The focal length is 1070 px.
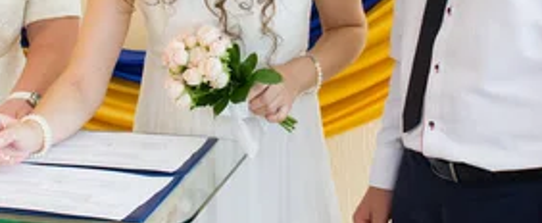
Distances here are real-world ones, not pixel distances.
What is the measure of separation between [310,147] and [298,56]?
0.64 feet

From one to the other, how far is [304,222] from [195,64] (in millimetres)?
450

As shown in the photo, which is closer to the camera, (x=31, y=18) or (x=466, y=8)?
(x=466, y=8)

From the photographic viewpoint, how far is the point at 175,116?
2.25m

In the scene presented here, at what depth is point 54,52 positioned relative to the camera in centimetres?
254

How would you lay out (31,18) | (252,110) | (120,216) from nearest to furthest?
1. (120,216)
2. (252,110)
3. (31,18)

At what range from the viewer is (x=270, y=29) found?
221 cm

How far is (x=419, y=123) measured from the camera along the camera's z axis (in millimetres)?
1951

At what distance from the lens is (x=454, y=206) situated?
1859 mm

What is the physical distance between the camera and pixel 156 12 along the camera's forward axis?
7.34ft

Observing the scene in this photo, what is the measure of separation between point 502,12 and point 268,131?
0.63 meters

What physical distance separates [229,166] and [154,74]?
19.6 inches

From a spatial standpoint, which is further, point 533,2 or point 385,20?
point 385,20

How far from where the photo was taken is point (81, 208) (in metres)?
1.51

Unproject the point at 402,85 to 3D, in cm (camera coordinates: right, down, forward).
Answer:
(25, -5, 205)

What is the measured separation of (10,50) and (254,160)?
2.51ft

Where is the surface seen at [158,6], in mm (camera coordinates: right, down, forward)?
(-235, -218, 2232)

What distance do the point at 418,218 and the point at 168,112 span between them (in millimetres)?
608

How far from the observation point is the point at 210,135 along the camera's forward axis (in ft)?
7.27

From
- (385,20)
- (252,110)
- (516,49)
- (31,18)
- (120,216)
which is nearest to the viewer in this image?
(120,216)

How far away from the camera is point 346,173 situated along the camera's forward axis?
343 cm

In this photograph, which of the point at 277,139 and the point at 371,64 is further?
the point at 371,64

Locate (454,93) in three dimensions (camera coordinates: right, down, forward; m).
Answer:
(0.31, -0.03, 1.86)
